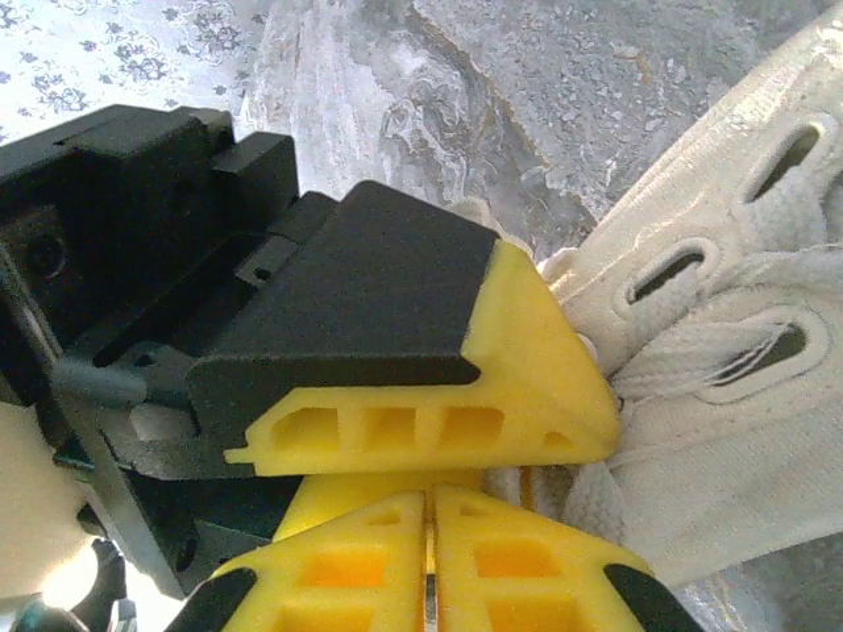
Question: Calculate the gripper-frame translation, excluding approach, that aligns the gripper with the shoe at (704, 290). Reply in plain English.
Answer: Roughly 2.0 inches to the right and 1.4 inches up.

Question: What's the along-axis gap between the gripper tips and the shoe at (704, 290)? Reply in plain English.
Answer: Looks like 0.7 inches.

